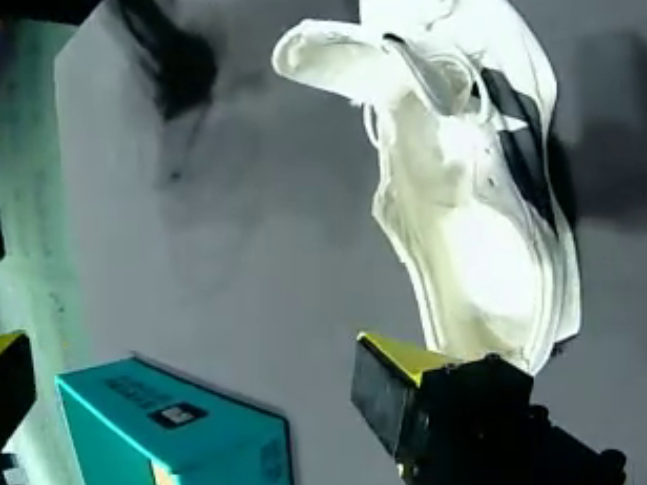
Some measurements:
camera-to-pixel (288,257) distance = 42.3 centimetres
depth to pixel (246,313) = 47.4 centimetres
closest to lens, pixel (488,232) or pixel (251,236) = pixel (488,232)
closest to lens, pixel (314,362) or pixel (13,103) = pixel (314,362)
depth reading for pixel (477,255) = 24.2 centimetres
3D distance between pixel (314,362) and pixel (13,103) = 418.0 centimetres
